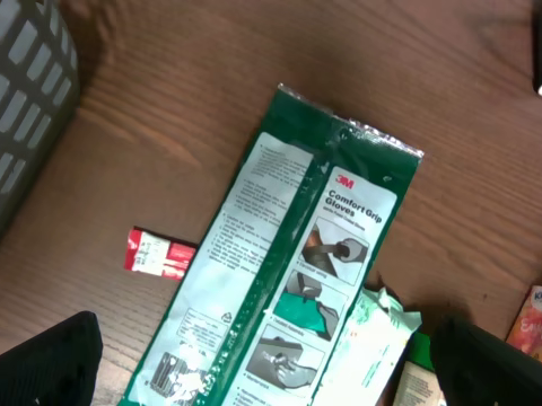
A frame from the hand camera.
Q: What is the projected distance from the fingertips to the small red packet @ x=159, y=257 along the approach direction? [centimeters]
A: ~18.2cm.
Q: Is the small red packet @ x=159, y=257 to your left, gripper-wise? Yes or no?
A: Yes.
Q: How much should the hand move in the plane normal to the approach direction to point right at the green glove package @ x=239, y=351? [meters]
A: Left: 0.018m, then down: 0.155m.
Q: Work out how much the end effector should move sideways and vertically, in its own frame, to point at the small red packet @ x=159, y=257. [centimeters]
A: Left: 8.6cm, then down: 10.1cm.
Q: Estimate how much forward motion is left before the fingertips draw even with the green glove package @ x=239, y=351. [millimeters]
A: ~134mm.
